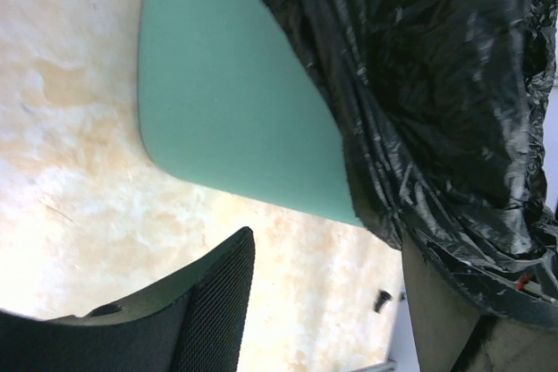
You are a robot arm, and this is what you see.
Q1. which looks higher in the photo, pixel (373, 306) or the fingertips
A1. The fingertips are higher in the photo.

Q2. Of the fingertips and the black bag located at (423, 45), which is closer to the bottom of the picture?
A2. The fingertips are closer to the bottom edge than the black bag located at (423, 45).

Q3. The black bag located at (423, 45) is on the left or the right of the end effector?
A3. The black bag is positioned to the gripper's right.

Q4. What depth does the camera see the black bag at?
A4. Looking through the camera, the black bag is about 147 mm away.

